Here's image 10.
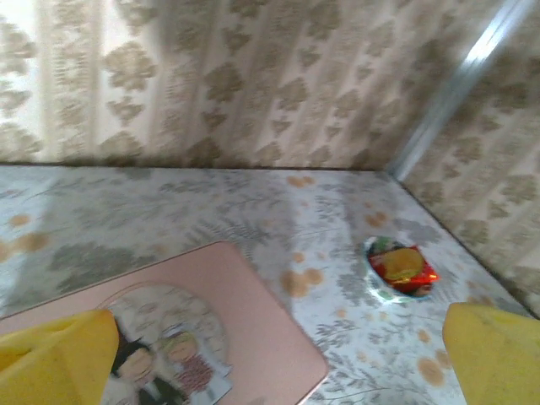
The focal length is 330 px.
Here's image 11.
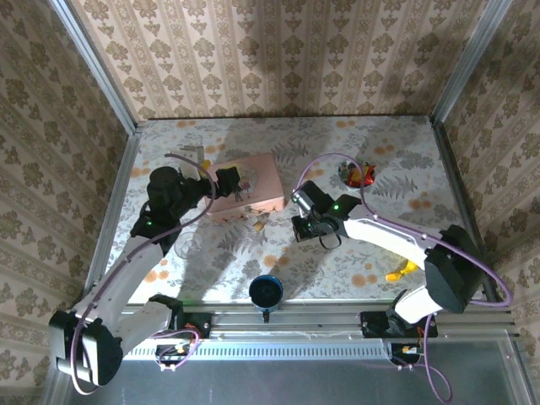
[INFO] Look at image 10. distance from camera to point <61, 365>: 2.9 inches
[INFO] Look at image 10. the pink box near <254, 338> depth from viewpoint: 11.7 inches
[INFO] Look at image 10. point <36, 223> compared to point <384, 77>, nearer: point <36, 223>
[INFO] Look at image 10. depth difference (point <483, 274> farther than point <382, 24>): 3.7 inches
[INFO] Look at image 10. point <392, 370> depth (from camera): 16.8 inches
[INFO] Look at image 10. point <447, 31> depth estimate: 26.4 inches
